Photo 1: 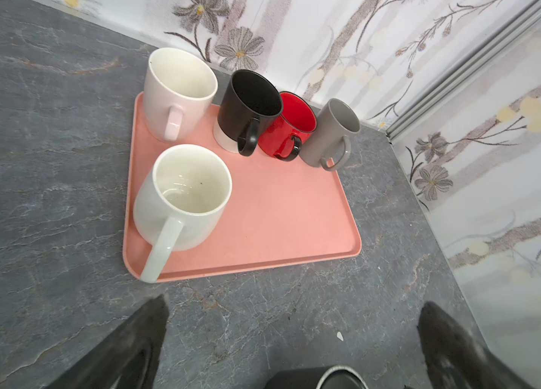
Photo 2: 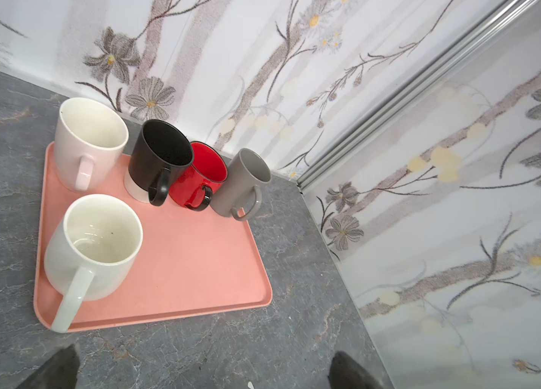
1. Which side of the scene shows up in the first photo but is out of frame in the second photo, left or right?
left
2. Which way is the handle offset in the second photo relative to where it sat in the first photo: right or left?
left
